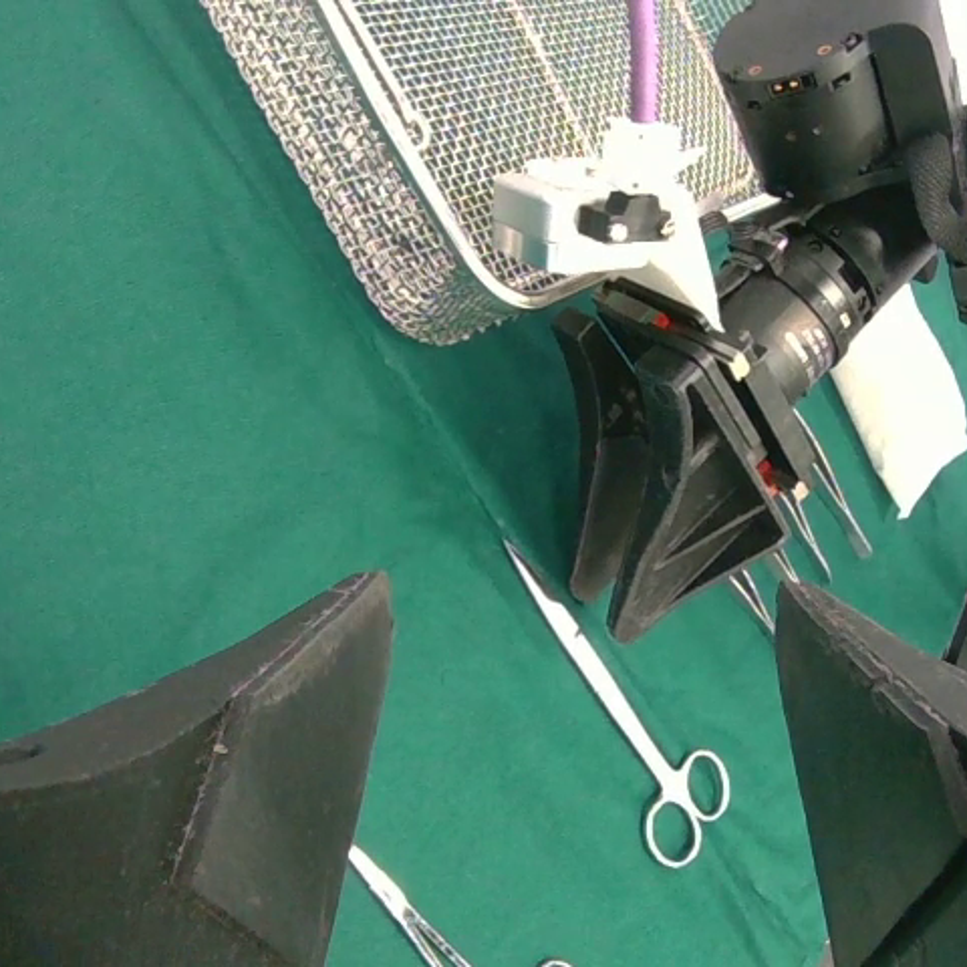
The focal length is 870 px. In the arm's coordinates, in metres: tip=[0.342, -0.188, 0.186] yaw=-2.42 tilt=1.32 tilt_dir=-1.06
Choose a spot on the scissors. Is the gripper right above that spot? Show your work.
Scissors: at (673, 796)
Where the gripper would land: (240, 698)
Error right in the image ≈ 0.191 m
Error up in the image ≈ -0.025 m
Image right, in the arm's axes = (cos(yaw), sin(yaw)) = (cos(-2.42), sin(-2.42)) = (-0.751, -0.661)
Image up, in the arm's axes = (-sin(yaw), cos(yaw)) = (0.661, -0.751)
Move = error right × image right + error up × image up = 0.191 × (-0.751, -0.661) + (-0.025) × (0.661, -0.751) = (-0.160, -0.107) m
Target = tip + move = (0.342, -0.188) + (-0.160, -0.107) = (0.182, -0.295) m
Length of the move = √((-0.160)² + (-0.107)²) = 0.192 m
Lined up (within 0.02 m)? 0.192 ≥ 0.02, so no
